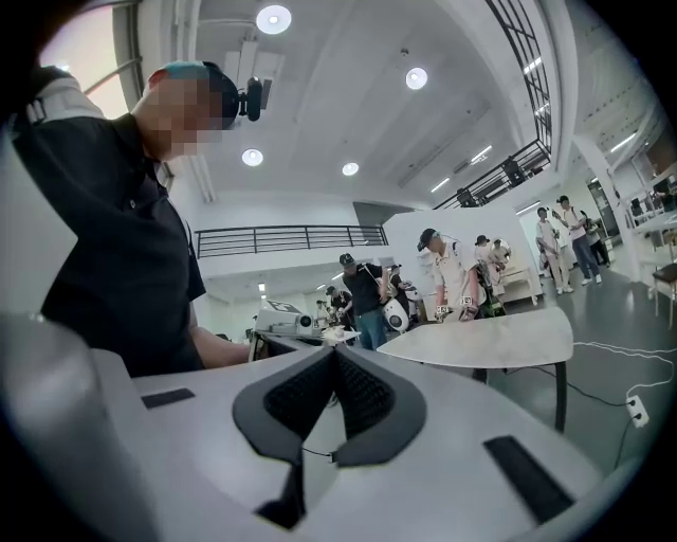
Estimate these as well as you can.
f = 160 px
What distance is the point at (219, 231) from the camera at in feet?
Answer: 12.4 feet
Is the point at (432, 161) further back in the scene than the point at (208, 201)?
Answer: yes
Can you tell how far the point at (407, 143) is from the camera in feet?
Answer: 16.0 feet
